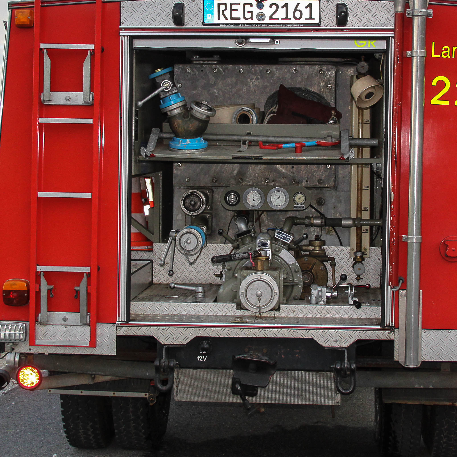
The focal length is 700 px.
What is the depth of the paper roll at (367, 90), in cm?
540.2
